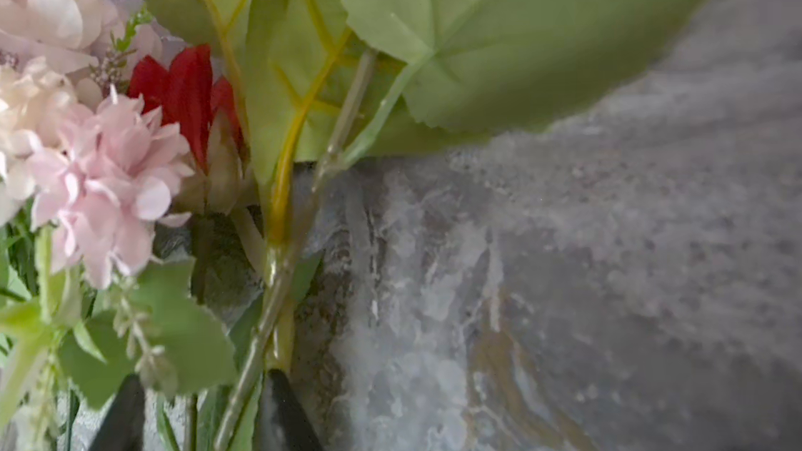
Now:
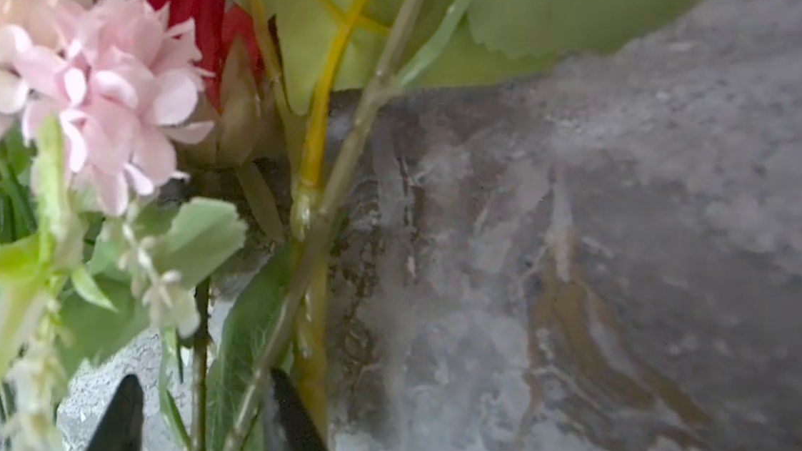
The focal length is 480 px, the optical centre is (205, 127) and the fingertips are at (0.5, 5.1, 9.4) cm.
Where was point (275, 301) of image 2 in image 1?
[249, 342]
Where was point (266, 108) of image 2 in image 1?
[246, 169]
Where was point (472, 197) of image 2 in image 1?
[424, 251]
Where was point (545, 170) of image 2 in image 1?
[484, 231]
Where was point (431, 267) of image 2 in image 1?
[391, 311]
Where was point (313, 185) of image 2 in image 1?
[279, 240]
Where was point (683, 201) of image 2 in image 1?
[590, 267]
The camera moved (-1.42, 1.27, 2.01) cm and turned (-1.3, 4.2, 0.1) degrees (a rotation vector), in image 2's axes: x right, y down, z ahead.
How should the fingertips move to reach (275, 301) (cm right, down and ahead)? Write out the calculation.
Match in image 1: (249, 342)
Lens distortion: small
Without the rotation = (249, 342) rotated by (1.3, -4.2, -0.1) degrees = (214, 328)
Shift in x = 214 - 275 = -61 px
Pixels from centre = 214 - 205 = 9 px
Depth = (focal length * move right - pixels from centre * move ahead) / shift = (480 * (-1.42) - 9 * 2.01) / (-61) = (-681.6 - 18.09) / (-61) = -699.69 / (-61) = 11.5 cm
Right of the camera ≈ 1.7 cm
Down from the camera ≈ 3.9 cm
Offset = (right, down, depth) - fingertips = (1.7, 3.9, 11.5) - (0.5, 5.1, 9.4) = (1.2, -1.2, 2.1) cm
Would the fingertips close on that exact spot? no
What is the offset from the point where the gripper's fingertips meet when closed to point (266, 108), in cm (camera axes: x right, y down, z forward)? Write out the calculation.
Match in image 1: (246, 169)
Lens distortion: small
Without the rotation = (246, 169) rotated by (1.3, -4.2, -0.1) degrees = (211, 158)
Shift in x = 211 - 266 = -55 px
Pixels from centre = 211 - 205 = 6 px
Depth = (focal length * move right - pixels from centre * move ahead) / shift = (480 * (-1.42) - 6 * 2.01) / (-55) = (-681.6 - 12.06) / (-55) = -693.66 / (-55) = 12.6 cm
Right of the camera = (x - centre x) * depth / focal length = (266 - 205) * 12.6 / 480 = 1.6 cm
Down from the camera = (y - centre y) * depth / focal length = (108 - 127) * 12.6 / 480 = -0.5 cm
Offset = (right, down, depth) - fingertips = (1.6, -0.5, 12.6) - (0.5, 5.1, 9.4) = (1.1, -5.6, 3.2) cm
Would the fingertips close on that exact spot? no
